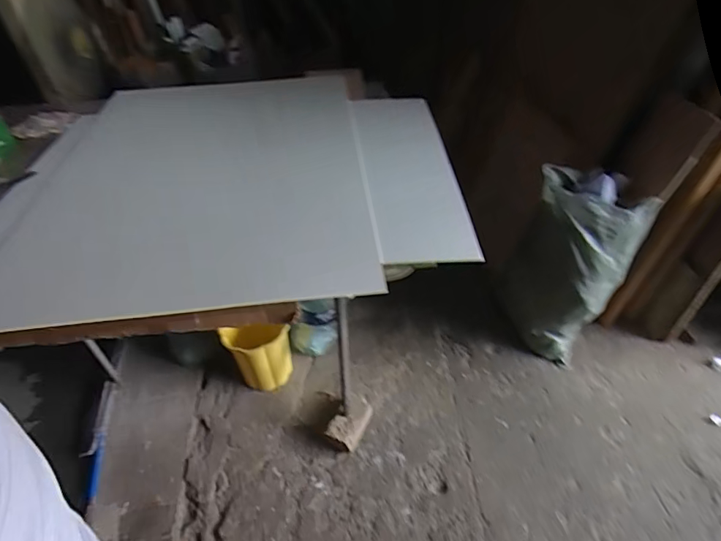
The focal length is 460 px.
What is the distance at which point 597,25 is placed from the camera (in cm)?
156.7

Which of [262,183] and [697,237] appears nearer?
[262,183]

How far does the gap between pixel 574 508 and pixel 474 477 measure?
265mm

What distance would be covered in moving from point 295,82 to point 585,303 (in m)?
1.154

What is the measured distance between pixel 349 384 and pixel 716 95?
53.05 inches

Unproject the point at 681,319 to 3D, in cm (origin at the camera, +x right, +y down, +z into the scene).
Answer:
(108.3, 16.4, 154.5)

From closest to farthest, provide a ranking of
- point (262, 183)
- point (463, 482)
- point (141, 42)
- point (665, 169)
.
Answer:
point (262, 183) → point (463, 482) → point (665, 169) → point (141, 42)

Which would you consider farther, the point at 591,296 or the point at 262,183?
the point at 591,296

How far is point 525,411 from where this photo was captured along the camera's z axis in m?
1.457

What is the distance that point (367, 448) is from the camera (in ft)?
4.523

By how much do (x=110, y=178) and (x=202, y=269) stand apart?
327 millimetres

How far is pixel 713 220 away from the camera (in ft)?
4.489

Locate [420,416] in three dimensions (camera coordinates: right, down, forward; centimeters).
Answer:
(18.9, 46.4, 145.9)

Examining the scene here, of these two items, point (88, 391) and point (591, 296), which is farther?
point (88, 391)

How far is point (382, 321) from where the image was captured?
6.316ft

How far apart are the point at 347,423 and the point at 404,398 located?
8.63 inches

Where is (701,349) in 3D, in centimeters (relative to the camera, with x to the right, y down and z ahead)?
(118.4, 27.6, 159.1)

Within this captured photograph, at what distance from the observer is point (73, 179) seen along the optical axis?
3.777 ft

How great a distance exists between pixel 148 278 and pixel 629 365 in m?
1.565

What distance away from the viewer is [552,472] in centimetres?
131.1

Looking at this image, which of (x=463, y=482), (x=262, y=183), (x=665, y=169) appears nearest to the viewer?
(x=262, y=183)

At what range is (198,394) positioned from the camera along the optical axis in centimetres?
155.0

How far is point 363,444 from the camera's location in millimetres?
1382
